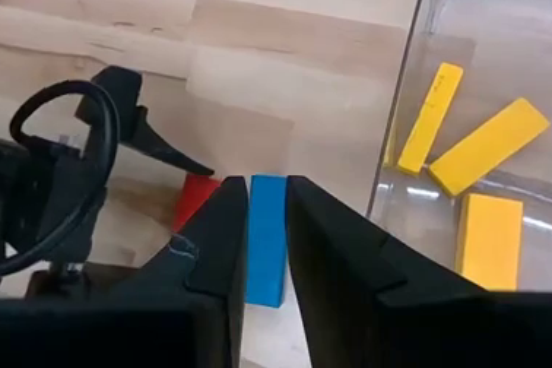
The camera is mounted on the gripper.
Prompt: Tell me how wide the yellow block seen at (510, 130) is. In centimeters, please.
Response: approximately 2.4 cm

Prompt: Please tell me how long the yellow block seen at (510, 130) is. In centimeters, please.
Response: approximately 7.8 cm

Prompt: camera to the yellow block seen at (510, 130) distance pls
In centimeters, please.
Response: approximately 30.4 cm

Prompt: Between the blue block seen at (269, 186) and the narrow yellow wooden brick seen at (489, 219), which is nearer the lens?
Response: the narrow yellow wooden brick

